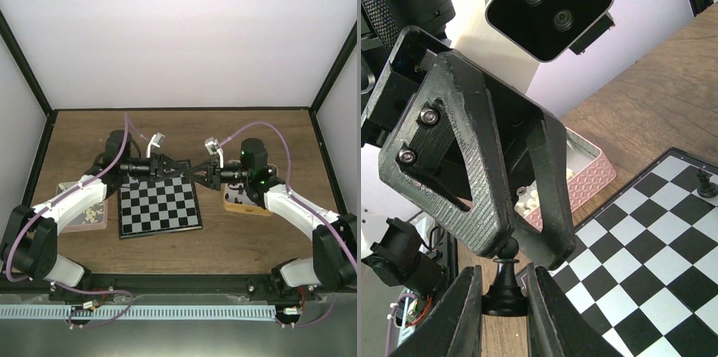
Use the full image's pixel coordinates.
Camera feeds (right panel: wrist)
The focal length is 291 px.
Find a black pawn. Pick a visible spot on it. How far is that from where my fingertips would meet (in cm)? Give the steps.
Where the fingertips would meet: pixel (504, 283), depth ~ 9.5 cm
Black pawn: pixel (505, 290), depth ~ 8.9 cm
Forward = object depth - fingertip depth = 8.9 - 9.5 = -0.6 cm
Right of the fingertips ~ 0.0 cm
Down from the fingertips ~ 0.0 cm
Distance = sqrt(forward**2 + right**2 + down**2) = sqrt((-0.6)**2 + 0.0**2 + 0.0**2) = 0.6 cm
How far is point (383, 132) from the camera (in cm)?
15.1
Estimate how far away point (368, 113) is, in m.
0.141
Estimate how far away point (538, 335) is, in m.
0.072
